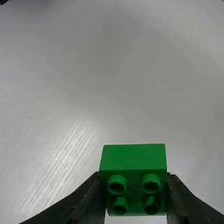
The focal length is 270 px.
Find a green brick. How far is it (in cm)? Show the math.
Position in the image: (133, 161)
Edges: (132, 144), (133, 215)
Size in pixels = √((133 - 132)² + (215 - 144)²) = 71 px
Real size ≈ 3.7 cm
Depth = focal length · real size / size in pixels = 270 · 3.7 / 71 = 14.1 cm
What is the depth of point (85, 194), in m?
0.110
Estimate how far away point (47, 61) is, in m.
0.398
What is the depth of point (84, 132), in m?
0.384
